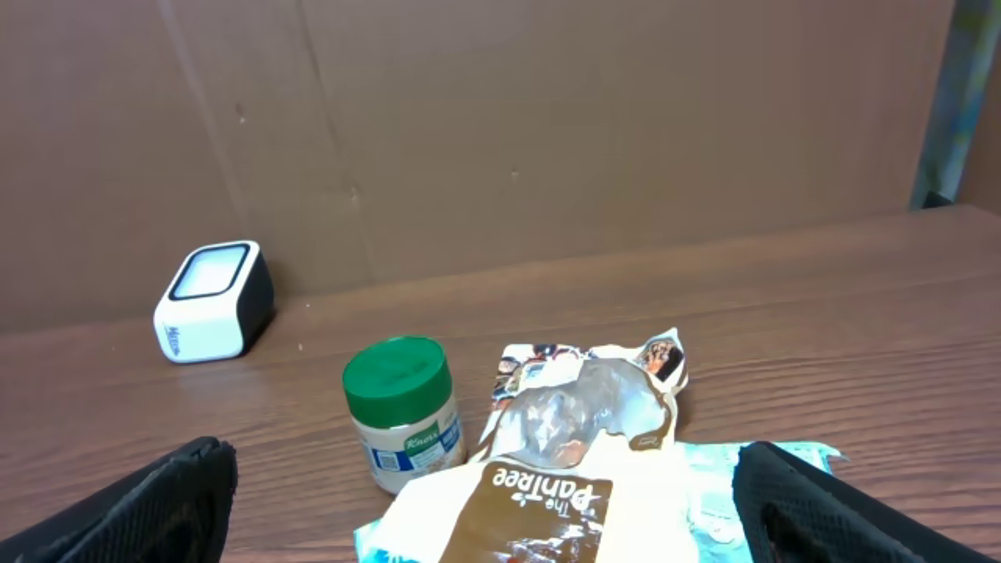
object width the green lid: 2.4 in
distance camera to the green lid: 11.7 in
